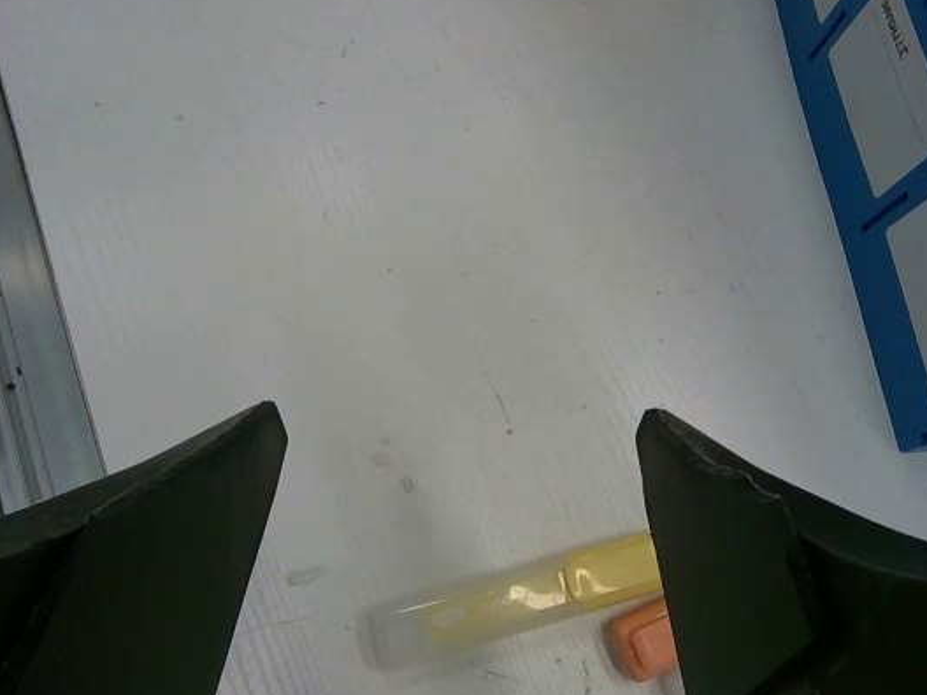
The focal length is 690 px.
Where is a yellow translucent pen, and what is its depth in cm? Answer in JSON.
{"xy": [515, 604], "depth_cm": 25.8}
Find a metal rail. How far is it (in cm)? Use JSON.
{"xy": [6, 322], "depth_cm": 28.5}
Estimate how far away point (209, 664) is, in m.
0.113
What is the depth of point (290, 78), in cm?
33.7
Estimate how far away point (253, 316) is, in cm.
29.4
